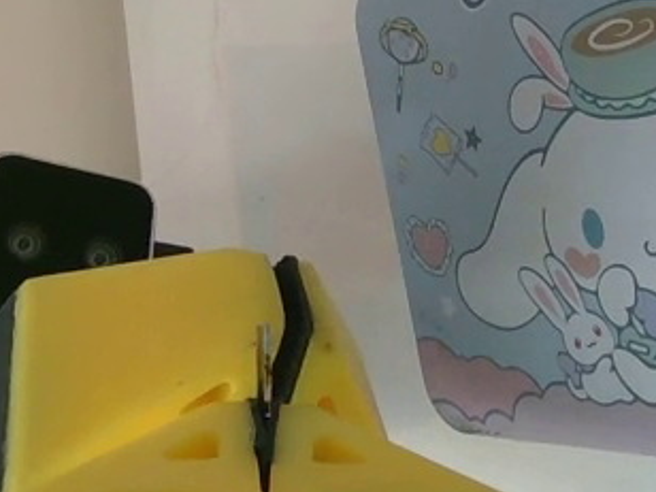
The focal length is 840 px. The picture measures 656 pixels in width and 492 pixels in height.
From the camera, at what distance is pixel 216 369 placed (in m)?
0.10

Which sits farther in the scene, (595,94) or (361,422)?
(595,94)

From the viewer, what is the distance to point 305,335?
104mm

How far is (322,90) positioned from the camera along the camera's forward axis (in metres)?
0.41

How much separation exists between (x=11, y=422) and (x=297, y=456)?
4.1 centimetres

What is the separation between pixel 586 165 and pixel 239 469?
12.3cm

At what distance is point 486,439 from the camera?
34.0cm

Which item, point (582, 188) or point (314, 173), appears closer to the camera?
point (582, 188)

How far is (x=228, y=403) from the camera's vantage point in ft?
0.29

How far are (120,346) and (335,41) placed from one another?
315 millimetres

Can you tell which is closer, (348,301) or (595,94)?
(595,94)

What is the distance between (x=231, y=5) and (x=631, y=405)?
382 millimetres

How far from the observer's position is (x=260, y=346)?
0.331ft

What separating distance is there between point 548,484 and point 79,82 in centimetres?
56.7

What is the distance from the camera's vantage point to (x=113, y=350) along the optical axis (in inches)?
4.07

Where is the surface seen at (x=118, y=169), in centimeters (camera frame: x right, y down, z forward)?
(-19.2, -7.0, 75.0)

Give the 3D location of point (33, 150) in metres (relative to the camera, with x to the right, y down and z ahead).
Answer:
(-0.260, -0.084, 0.714)

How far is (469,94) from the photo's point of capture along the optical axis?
0.674 ft

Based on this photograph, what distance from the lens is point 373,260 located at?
39.5cm

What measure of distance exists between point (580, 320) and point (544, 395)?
22mm

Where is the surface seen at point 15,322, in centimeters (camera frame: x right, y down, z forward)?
(-4.1, 1.0, 10.9)

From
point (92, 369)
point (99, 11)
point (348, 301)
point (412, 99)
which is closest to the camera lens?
point (92, 369)

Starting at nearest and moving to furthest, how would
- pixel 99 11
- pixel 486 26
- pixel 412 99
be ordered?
pixel 486 26
pixel 412 99
pixel 99 11
